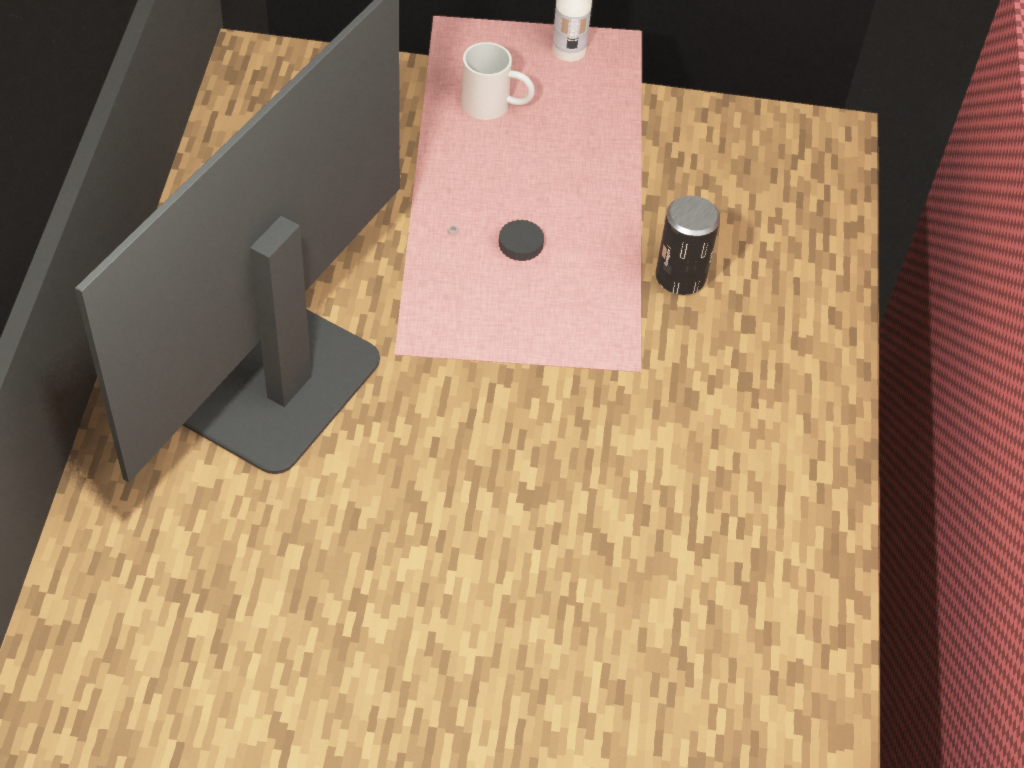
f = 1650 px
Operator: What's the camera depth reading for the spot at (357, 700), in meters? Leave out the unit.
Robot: 1.74
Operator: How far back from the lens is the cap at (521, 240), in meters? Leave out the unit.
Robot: 2.11
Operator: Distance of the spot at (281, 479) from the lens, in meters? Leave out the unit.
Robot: 1.90
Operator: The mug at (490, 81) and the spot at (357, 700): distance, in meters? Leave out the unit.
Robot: 0.89
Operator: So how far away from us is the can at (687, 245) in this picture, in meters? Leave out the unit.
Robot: 2.01
